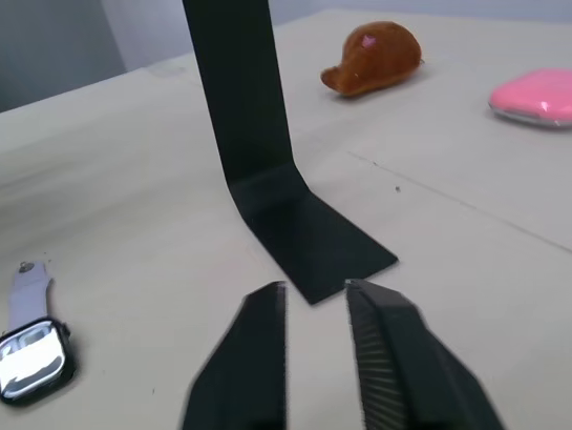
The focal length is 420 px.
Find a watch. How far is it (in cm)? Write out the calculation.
Pixel: (30, 360)
Edges: (0, 337), (66, 324)
Span in pixels = √((66 - 0)² + (337 - 324)²) = 67 px
Actual span ≈ 3.6 cm
Depth = focal length × actual span / span in pixels = 420 × 3.6 / 67 = 22.6 cm
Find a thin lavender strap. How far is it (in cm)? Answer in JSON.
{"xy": [26, 297], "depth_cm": 27.6}
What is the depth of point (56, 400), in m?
0.208
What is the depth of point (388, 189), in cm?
30.6
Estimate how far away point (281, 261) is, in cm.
26.0
